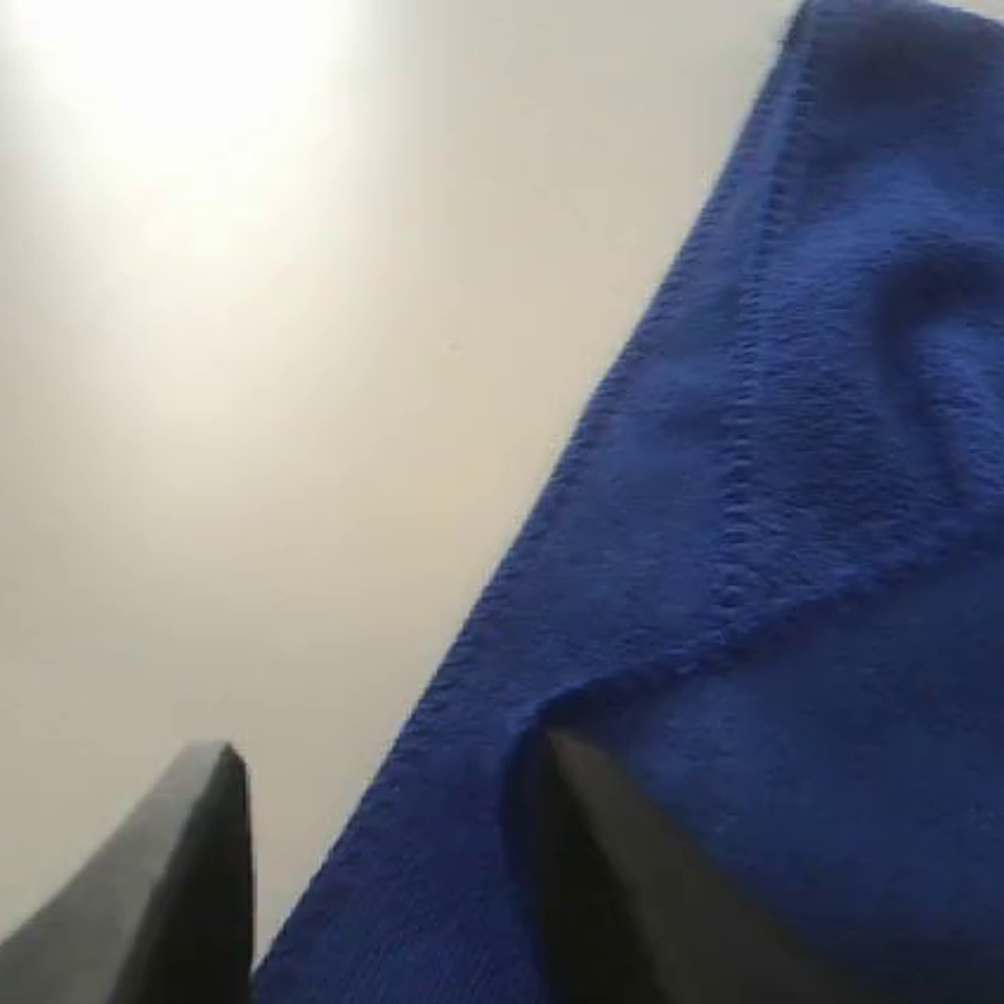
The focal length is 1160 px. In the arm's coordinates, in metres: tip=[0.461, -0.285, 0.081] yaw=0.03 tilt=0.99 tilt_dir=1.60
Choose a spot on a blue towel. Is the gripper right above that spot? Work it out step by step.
Blue towel: at (818, 572)
Spot straight below the gripper: (388, 979)
Offset right in the image ≈ 0.074 m
Offset up in the image ≈ 0.067 m
Image right, in the arm's axes = (cos(yaw), sin(yaw)) = (cos(0.03), sin(0.03)) = (1.000, 0.030)
Image up, in the arm's axes = (-sin(yaw), cos(yaw)) = (-0.030, 1.000)
Move = offset right × image right + offset up × image up = 0.074 × (1.000, 0.030) + 0.067 × (-0.030, 1.000) = (0.072, 0.069) m
Target = tip + move = (0.461, -0.285) + (0.072, 0.069) = (0.533, -0.216) m
Distance to move = √(0.072² + 0.069²) = 0.100 m
Lined up (within 0.02 m)? 0.100 ≥ 0.02, so no
